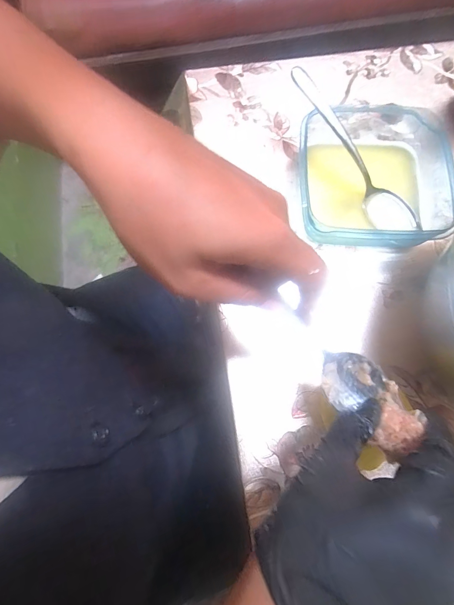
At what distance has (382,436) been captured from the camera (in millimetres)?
198

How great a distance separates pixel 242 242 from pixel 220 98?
29.8 centimetres

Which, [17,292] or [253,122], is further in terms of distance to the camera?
[253,122]

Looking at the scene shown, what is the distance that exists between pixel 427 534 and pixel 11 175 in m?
1.198

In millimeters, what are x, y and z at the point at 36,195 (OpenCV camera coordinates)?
(-599, -337, 1005)

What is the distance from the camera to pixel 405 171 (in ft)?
1.042

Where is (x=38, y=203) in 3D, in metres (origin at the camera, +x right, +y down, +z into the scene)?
(-0.601, -0.317, 1.016)

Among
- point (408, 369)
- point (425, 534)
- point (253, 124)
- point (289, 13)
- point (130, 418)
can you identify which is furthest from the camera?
point (289, 13)

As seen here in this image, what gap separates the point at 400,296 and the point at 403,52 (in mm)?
301

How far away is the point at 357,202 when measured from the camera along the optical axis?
0.314m

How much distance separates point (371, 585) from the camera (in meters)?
0.133

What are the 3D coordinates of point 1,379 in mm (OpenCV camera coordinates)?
(-113, 39, 163)

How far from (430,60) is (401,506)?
1.535ft

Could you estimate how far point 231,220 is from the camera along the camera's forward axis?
0.138 m

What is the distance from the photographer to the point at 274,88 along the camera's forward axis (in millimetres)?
370

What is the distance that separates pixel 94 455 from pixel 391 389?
0.622 feet

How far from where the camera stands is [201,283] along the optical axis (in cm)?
15.4

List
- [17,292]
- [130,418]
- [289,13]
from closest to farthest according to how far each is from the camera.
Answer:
[17,292] → [130,418] → [289,13]

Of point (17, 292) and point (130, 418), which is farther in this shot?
point (130, 418)

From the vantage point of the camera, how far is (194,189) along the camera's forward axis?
0.444 feet

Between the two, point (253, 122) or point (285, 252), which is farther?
point (253, 122)

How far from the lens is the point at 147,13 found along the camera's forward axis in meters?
0.873

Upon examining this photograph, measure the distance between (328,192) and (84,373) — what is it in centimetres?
27.6
